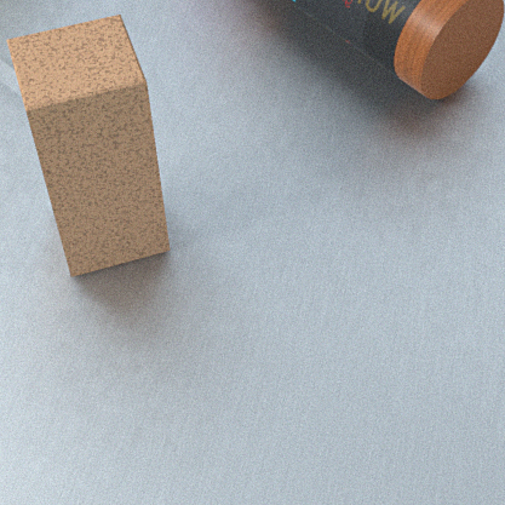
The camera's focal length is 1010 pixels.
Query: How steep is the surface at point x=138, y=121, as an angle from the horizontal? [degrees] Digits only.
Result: 90
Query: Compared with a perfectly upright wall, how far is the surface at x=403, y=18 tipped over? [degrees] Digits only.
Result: 38
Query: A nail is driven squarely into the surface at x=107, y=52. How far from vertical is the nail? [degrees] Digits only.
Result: 0
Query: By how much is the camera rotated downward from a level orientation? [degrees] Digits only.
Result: 52
